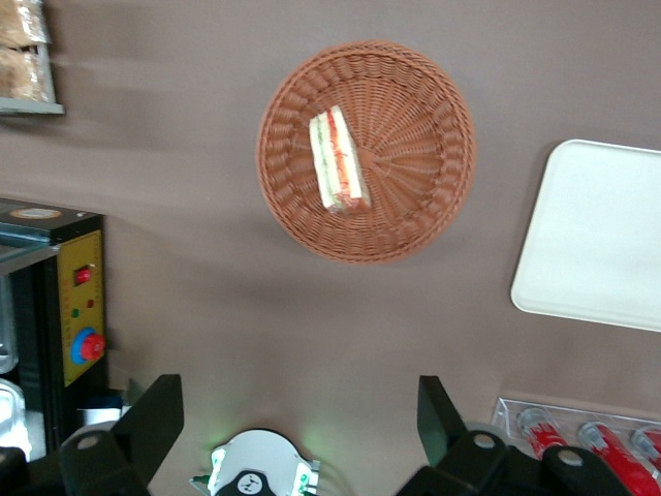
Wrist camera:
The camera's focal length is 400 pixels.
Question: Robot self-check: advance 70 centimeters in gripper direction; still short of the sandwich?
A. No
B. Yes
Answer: A

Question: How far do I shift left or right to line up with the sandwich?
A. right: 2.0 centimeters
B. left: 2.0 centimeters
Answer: A

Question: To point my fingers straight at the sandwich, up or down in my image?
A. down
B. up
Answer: B

